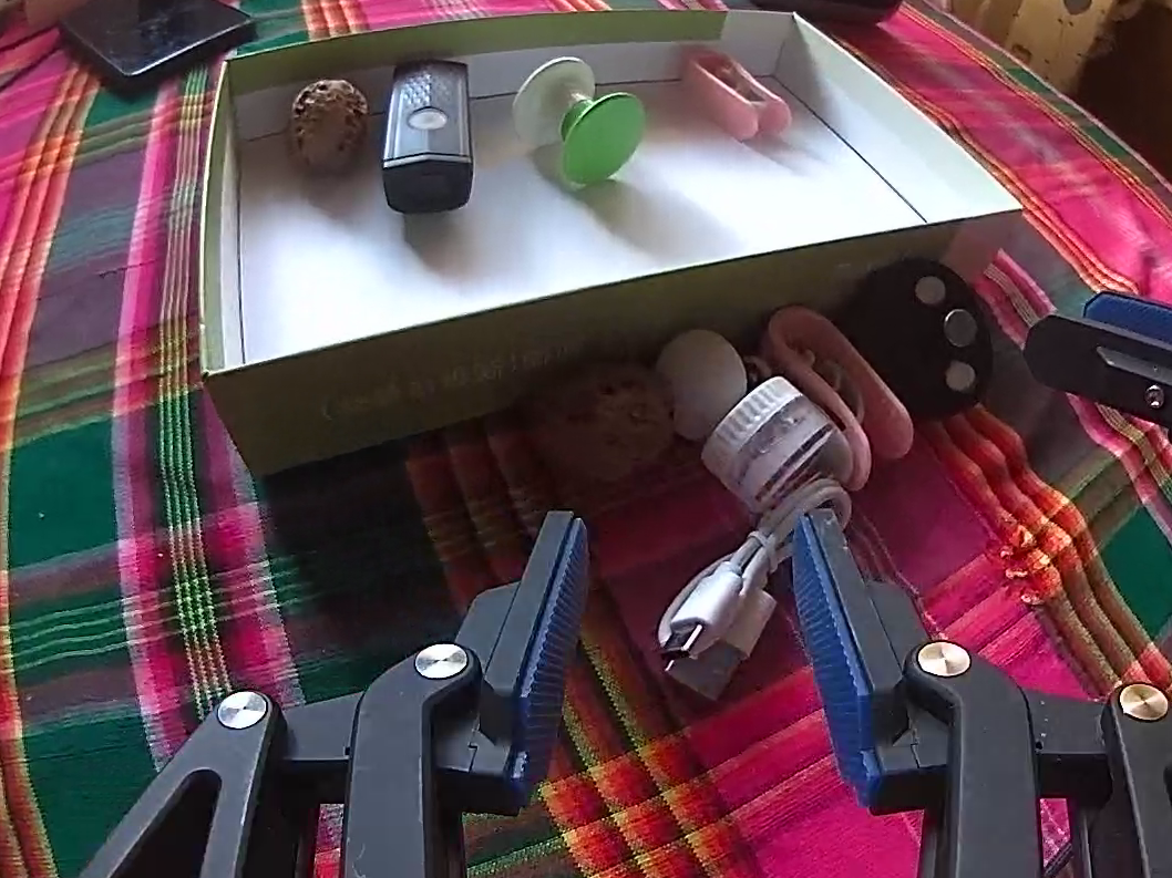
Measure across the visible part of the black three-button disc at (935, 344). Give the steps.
True size ≈ 4.8 cm
Endpoints: (874, 271), (981, 399)
Size in pixels = sqrt((981 - 874)^2 + (399 - 271)^2) = 167 px
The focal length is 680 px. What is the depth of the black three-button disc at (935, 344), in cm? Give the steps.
Distance from the camera = focal length * true size / size in pixels = 680 * 4.8 / 167 = 19.5 cm
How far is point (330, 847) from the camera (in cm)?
9.0
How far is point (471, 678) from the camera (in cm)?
7.3
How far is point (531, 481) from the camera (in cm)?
15.0
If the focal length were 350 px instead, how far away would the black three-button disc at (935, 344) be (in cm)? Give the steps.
Distance from the camera = focal length * true size / size in pixels = 350 * 4.8 / 167 = 10.1 cm
